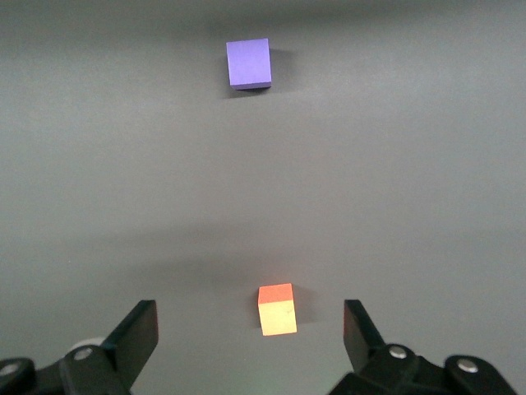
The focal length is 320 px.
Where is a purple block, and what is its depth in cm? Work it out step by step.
Location: (249, 57)
Edge pixels: (228, 66), (269, 62)
Span in the image = √((269 - 228)² + (66 - 62)²) = 41 px
Physical span ≈ 6.1 cm
Depth = focal length · physical span / span in the image = 320 · 6.1 / 41 = 47.6 cm
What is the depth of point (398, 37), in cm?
50.4
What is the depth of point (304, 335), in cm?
61.9
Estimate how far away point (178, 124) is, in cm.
53.8
